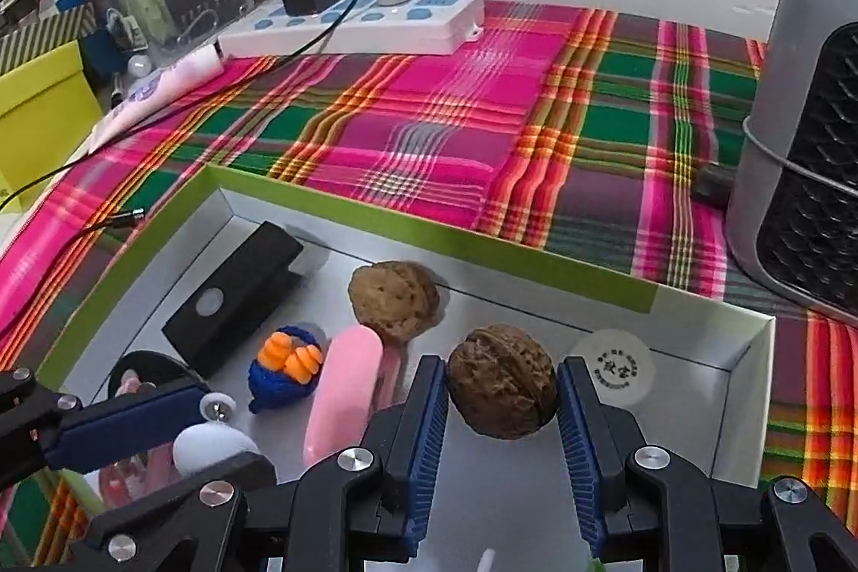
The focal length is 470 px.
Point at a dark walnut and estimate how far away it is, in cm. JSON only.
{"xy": [501, 390], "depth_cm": 10.4}
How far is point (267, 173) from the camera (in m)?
0.233
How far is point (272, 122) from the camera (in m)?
0.269
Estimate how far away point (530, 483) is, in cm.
12.6
